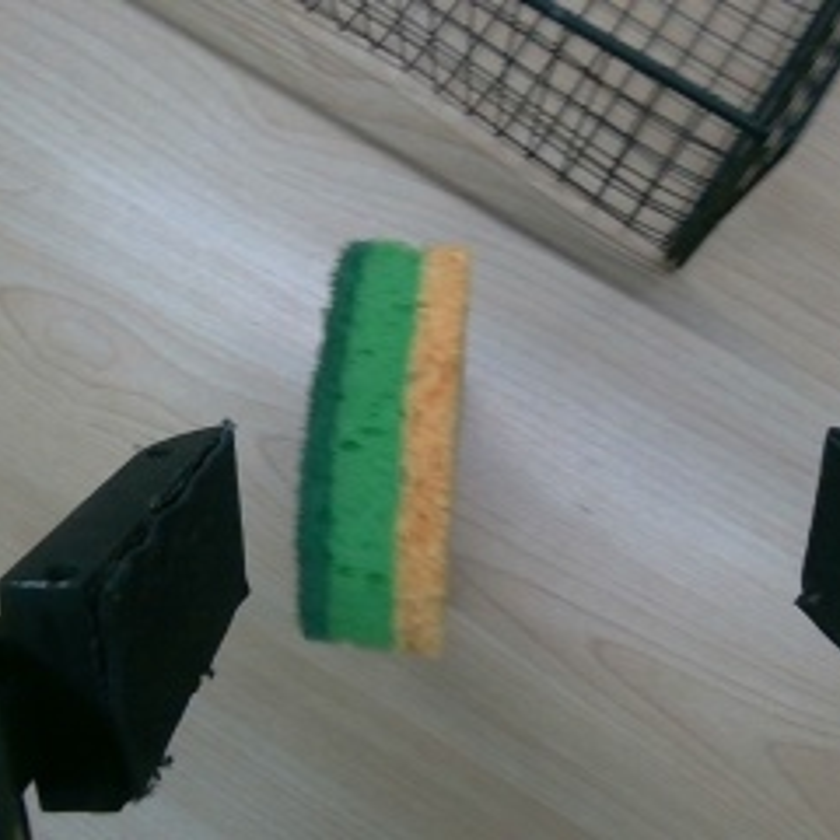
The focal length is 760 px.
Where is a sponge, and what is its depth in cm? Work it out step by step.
Position in the image: (390, 376)
Edges: (366, 646), (395, 244)
Size in the image = √((395 − 366)² + (646 − 244)²) = 403 px
Real size ≈ 7.5 cm
Distance = focal length × real size ÷ size in the image = 760 × 7.5 ÷ 403 = 14.1 cm
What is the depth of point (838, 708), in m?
0.226
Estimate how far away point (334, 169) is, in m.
0.252
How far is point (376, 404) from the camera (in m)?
0.134
